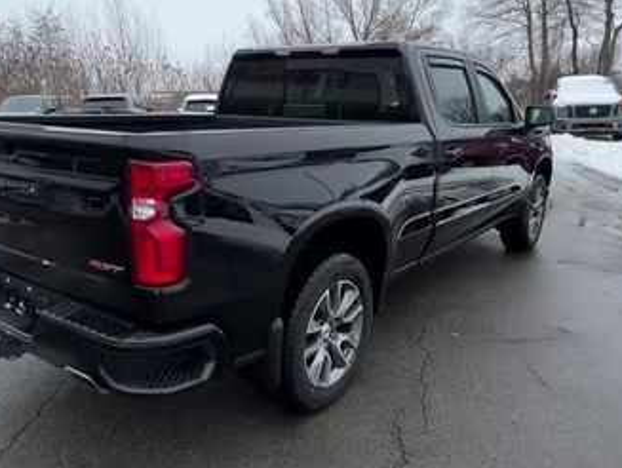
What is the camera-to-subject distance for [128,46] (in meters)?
25.4

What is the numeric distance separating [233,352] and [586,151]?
16.9m

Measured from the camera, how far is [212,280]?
2344 millimetres

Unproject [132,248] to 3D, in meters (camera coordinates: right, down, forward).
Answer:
(-0.70, 0.06, 2.14)

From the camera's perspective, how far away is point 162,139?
2132 millimetres

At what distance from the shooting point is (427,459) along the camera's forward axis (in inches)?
111

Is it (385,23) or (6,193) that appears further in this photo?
(385,23)

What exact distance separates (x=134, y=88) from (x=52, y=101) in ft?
26.7

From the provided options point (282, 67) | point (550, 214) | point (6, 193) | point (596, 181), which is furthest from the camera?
point (596, 181)

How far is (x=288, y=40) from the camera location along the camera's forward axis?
28.5 m

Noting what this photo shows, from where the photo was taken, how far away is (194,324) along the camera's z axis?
234cm

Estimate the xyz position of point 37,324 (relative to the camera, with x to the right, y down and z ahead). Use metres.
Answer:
(-1.21, 0.40, 2.38)

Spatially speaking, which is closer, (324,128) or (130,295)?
(130,295)

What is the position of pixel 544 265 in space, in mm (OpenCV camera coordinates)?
(2488, 339, 6079)

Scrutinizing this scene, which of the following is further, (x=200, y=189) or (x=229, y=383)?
(x=229, y=383)

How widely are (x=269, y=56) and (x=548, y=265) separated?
148 inches

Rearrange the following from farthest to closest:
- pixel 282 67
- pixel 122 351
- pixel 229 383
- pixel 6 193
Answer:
pixel 282 67
pixel 229 383
pixel 6 193
pixel 122 351

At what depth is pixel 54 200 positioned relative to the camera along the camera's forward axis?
2350mm

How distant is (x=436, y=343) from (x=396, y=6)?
89.9ft

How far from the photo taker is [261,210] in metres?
2.54

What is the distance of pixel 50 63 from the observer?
26.0m

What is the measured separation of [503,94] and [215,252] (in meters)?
4.15

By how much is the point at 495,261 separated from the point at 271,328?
415 centimetres
